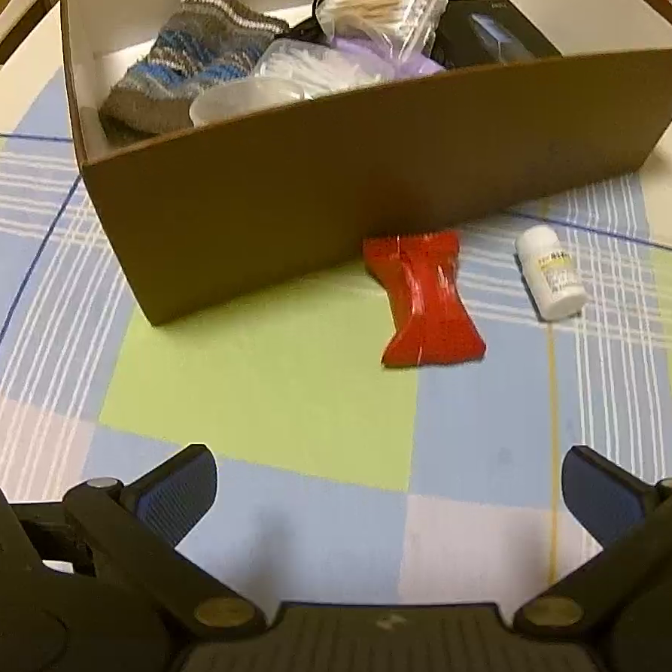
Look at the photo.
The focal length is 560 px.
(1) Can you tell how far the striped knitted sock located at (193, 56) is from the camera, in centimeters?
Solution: 32.5
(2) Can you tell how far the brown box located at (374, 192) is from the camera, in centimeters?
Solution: 25.1
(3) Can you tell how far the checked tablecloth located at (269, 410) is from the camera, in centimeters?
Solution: 25.2
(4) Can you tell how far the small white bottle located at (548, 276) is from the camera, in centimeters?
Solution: 28.5
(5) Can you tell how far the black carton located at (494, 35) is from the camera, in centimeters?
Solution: 34.5
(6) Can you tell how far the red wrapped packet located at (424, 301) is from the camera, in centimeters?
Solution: 26.1
